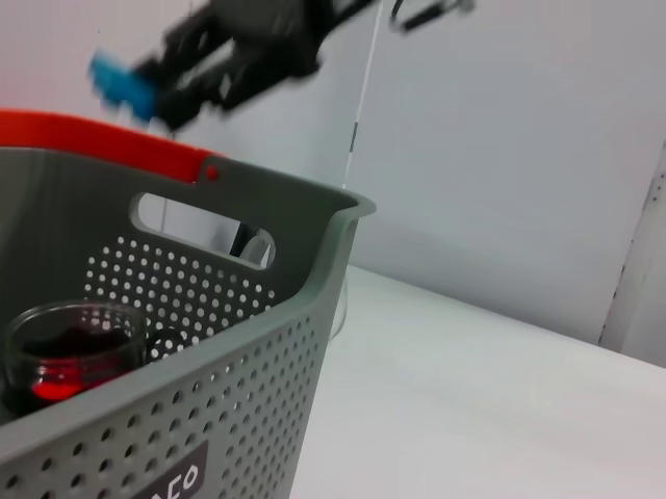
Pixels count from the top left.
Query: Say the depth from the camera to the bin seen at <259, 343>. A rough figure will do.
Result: 26 centimeters
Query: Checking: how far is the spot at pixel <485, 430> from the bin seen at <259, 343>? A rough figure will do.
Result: 33 centimeters
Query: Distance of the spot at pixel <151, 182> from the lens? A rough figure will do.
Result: 42 centimeters
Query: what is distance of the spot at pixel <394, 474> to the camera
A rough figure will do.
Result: 44 centimeters
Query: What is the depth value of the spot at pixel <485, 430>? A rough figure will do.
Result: 53 centimeters
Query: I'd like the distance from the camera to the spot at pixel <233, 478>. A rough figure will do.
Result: 27 centimeters
